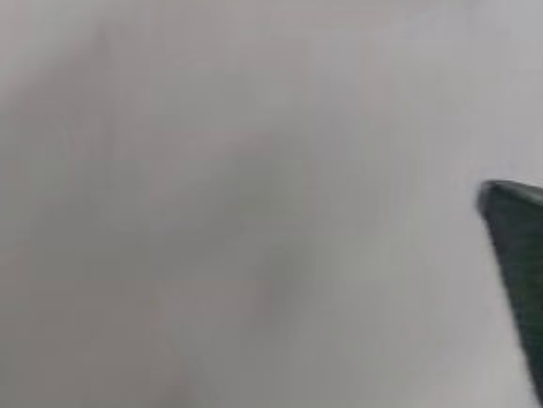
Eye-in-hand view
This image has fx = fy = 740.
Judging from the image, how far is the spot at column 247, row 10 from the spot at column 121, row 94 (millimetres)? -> Looks like 46 millimetres.
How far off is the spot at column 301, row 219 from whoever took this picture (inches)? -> 7.0 inches or so.
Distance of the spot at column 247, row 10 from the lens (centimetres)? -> Approximately 21.2 centimetres.
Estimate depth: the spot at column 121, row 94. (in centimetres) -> It's roughly 19.3 centimetres from the lens.
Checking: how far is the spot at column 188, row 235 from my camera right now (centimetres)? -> The depth is 17.3 centimetres.
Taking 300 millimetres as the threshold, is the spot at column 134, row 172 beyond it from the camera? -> no
